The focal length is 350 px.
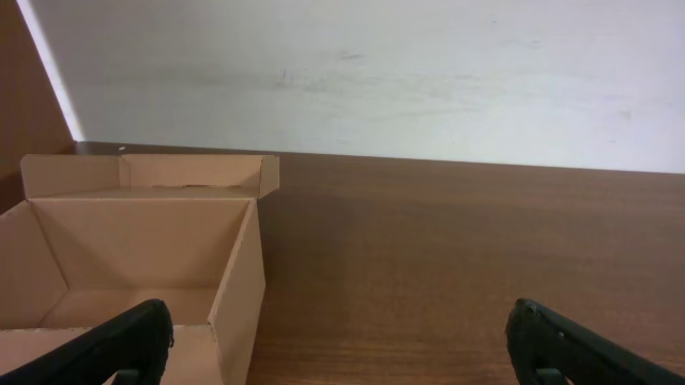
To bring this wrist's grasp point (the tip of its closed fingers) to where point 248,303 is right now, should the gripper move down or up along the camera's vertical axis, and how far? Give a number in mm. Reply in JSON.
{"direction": "down", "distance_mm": 52}

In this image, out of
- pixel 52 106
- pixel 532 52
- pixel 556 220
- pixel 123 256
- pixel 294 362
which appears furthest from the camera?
pixel 52 106

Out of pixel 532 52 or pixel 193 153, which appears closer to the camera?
pixel 532 52

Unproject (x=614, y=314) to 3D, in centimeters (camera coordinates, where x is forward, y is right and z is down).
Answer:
(32.1, 25.3, 11.4)

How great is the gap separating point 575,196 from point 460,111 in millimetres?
217

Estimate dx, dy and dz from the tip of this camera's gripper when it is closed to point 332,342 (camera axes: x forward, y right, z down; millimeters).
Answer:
(194, -9, 91)

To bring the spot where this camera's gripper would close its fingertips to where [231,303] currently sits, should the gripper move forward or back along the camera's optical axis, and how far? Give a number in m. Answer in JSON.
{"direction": "forward", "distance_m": 0.121}

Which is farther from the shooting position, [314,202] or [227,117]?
[227,117]

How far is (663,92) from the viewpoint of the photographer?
21.21 inches

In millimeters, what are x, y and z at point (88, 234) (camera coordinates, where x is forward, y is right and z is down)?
(305, -227, 37)

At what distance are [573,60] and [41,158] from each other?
2.278 ft

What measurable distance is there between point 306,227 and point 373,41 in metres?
0.315

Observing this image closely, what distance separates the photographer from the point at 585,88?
1.795 feet

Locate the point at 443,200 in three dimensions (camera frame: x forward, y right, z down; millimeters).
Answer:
(499, 143, 10)

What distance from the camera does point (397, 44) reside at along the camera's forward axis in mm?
541

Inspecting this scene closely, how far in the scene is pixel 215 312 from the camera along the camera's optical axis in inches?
7.22

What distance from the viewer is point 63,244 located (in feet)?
1.016

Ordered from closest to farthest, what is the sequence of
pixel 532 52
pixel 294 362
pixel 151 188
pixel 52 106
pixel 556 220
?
pixel 294 362 → pixel 151 188 → pixel 556 220 → pixel 532 52 → pixel 52 106

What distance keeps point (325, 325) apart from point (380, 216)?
18.7 centimetres

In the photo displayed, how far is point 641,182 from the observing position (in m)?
0.563

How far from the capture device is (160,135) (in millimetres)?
656

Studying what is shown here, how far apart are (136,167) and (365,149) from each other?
0.364 m

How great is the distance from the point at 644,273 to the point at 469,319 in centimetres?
22.1

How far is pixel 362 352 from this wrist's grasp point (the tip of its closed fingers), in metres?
0.211

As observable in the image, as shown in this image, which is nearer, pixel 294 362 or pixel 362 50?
pixel 294 362

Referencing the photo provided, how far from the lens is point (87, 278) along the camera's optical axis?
0.329m

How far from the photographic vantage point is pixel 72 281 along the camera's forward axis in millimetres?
330
